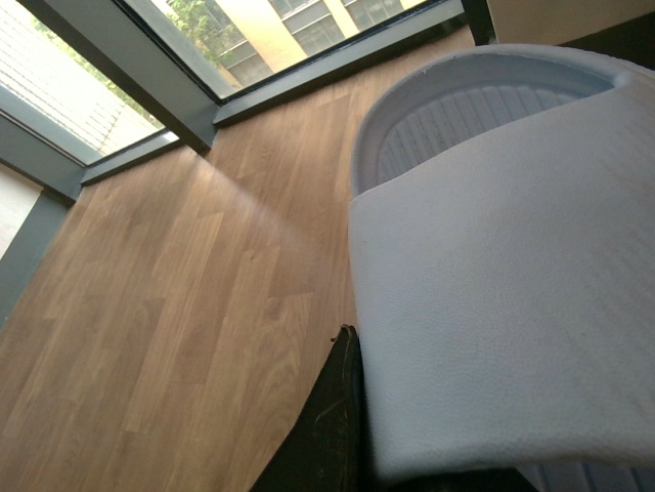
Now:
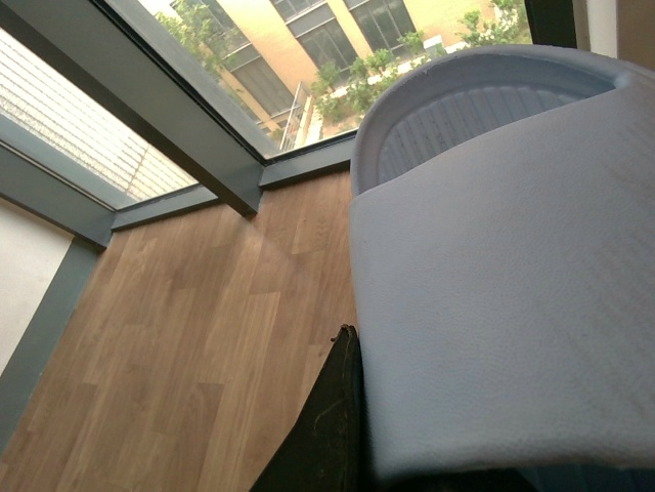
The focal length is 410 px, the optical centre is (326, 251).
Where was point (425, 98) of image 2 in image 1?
moved
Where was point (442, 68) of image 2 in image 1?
on the gripper
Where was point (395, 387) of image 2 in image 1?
on the gripper
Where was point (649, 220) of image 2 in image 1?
on the gripper
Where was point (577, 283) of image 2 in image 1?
on the gripper
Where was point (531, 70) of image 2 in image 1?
on the gripper
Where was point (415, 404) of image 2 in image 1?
on the gripper
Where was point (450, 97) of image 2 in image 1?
moved
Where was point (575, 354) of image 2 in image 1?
on the gripper
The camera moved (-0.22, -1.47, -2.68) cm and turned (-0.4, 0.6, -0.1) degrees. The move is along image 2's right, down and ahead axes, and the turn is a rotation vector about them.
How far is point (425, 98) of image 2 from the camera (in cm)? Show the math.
Same point in image 1: it moved, so can't triangulate
Estimated depth ≈ 12.5 cm
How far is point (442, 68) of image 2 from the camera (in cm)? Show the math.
Same point in image 1: it moves with the camera, so can't triangulate
Estimated depth ≈ 11.9 cm
